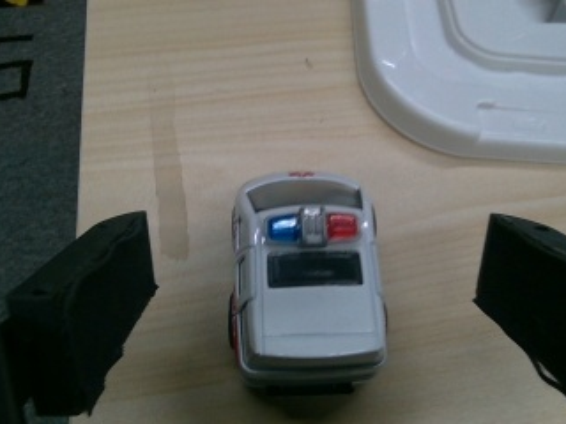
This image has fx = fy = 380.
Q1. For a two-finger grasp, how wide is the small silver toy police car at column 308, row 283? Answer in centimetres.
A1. 3.3

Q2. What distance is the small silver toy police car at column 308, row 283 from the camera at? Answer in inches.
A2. 3.3

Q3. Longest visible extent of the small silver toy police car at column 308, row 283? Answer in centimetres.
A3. 5.3

